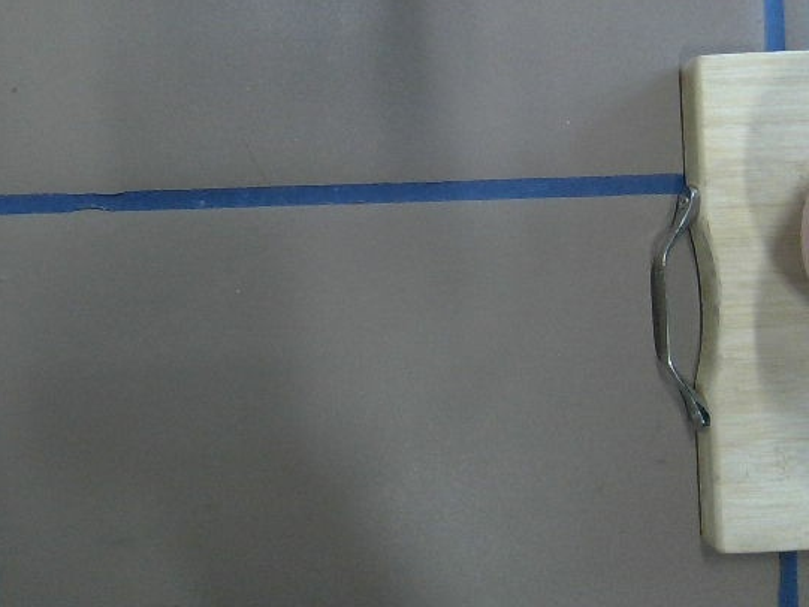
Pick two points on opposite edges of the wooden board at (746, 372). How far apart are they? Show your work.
Actual size ~ 23.7 cm
Edge pixels: (746, 54), (746, 550)
Apparent size = 550 - 54 = 496 px
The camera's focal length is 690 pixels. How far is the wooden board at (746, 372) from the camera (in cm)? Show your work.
Distance from the camera = focal length * actual size / apparent size = 690 * 23.7 / 496 = 33.0 cm
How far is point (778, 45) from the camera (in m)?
0.345
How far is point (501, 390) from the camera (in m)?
0.346
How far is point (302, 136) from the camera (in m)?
0.347
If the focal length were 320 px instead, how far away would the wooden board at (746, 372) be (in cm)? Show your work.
Distance from the camera = focal length * actual size / apparent size = 320 * 23.7 / 496 = 15.3 cm
